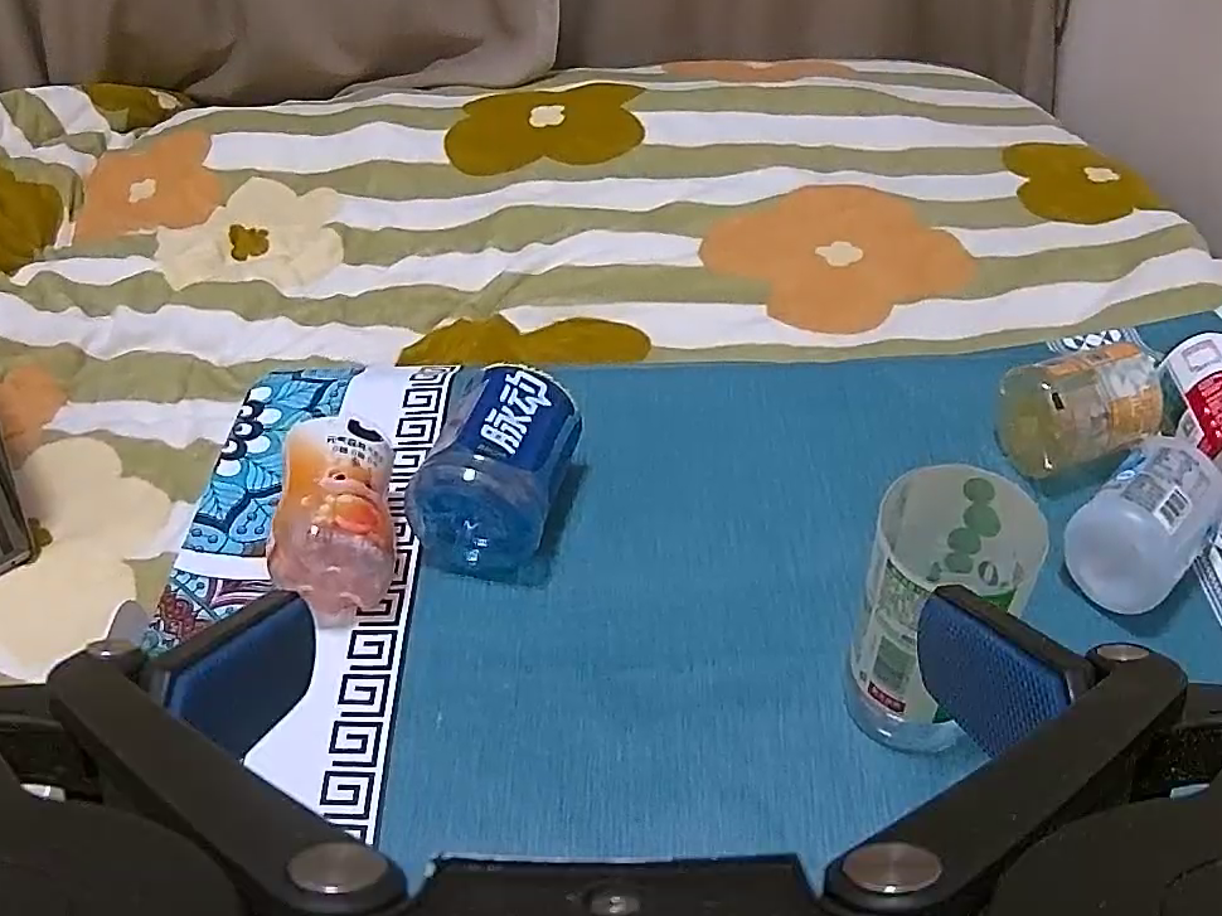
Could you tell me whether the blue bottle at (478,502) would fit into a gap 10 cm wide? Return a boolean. true
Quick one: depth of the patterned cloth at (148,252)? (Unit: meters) 1.05 m
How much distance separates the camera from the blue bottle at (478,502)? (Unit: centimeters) 41 cm
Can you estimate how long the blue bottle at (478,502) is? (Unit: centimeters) 10 cm
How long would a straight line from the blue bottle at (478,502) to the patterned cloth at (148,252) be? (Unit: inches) 34 in
